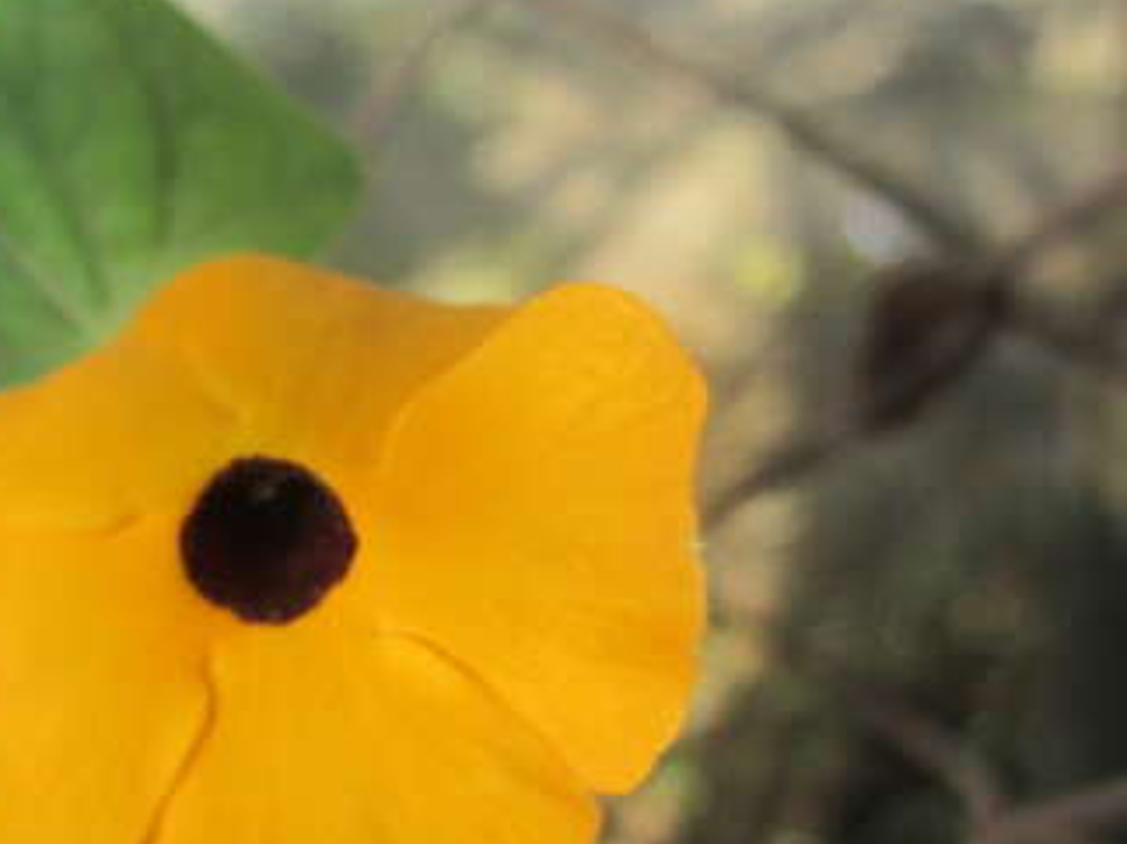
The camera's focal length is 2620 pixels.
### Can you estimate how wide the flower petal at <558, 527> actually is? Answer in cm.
1.5 centimetres

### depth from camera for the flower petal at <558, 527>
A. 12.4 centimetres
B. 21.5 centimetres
A

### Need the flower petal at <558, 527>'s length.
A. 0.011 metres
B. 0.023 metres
B

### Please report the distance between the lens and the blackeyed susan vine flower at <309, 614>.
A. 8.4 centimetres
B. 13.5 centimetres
B

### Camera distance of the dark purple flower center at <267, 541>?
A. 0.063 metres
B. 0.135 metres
B

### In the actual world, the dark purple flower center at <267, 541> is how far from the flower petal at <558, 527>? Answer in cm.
1.8 centimetres

